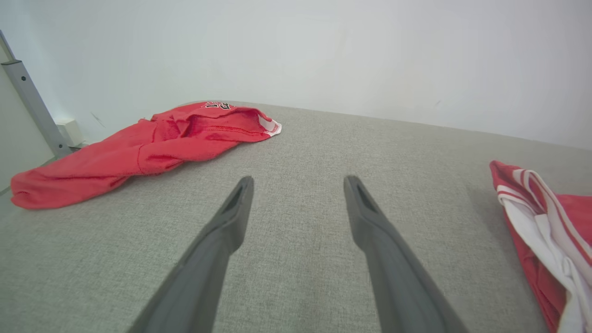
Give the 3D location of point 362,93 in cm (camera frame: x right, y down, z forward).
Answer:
(17.5, -21.7, 58.5)

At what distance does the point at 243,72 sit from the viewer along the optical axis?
0.595m

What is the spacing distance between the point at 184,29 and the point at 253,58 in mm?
190

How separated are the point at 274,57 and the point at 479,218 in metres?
0.544

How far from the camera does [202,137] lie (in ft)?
0.917

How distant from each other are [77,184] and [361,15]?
0.595 m

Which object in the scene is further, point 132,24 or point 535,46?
point 132,24

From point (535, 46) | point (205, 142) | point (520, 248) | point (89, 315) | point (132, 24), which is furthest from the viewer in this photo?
point (132, 24)

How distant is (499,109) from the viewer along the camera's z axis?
0.560 meters

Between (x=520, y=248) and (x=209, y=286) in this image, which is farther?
(x=520, y=248)

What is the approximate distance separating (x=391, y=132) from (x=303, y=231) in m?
0.261

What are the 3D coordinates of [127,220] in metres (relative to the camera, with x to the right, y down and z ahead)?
(-0.163, 0.043, 0.212)

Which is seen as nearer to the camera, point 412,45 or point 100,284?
point 100,284

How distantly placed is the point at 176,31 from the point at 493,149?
2.430 feet

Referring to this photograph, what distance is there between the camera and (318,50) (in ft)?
1.786

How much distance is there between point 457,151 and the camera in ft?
1.104

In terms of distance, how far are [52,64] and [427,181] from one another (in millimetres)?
1045

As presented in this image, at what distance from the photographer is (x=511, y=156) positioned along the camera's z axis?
0.341 m

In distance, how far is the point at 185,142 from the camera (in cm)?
25.8

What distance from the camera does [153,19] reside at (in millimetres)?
551

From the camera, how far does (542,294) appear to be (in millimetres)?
168

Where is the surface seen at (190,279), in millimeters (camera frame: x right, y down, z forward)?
(-29, 28, 60)

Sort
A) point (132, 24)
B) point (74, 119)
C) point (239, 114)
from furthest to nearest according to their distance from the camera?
point (74, 119)
point (132, 24)
point (239, 114)
